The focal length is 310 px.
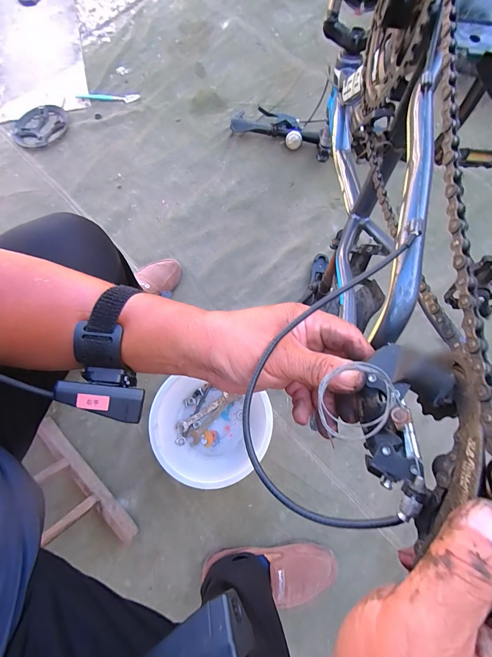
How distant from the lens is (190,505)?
0.672 metres

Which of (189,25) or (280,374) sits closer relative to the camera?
(280,374)

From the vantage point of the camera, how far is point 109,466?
2.296 ft

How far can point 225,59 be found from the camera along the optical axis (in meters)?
1.013

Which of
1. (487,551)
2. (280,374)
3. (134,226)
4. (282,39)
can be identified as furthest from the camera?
(282,39)

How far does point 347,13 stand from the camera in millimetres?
633

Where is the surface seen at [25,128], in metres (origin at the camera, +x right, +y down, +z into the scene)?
(-0.712, -0.644, 1.011)

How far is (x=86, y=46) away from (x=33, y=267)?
1346mm

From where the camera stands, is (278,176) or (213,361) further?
(278,176)

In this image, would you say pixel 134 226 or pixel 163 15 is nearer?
pixel 134 226

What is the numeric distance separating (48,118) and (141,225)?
0.532m

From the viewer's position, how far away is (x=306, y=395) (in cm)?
26.0

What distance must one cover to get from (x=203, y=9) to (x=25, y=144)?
0.721 metres

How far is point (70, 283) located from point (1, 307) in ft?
0.162

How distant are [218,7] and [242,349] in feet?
4.325

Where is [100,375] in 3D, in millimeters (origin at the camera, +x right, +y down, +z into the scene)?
(-121, 39, 262)

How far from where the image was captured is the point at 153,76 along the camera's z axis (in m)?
1.019

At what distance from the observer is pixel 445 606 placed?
0.115 metres

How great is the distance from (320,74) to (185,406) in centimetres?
104.8

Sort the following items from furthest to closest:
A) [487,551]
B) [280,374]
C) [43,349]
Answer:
[43,349] > [280,374] > [487,551]

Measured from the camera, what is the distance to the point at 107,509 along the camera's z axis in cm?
64.9

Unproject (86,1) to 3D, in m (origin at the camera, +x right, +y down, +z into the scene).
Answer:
(-0.585, -1.199, 1.153)

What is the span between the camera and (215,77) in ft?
3.295
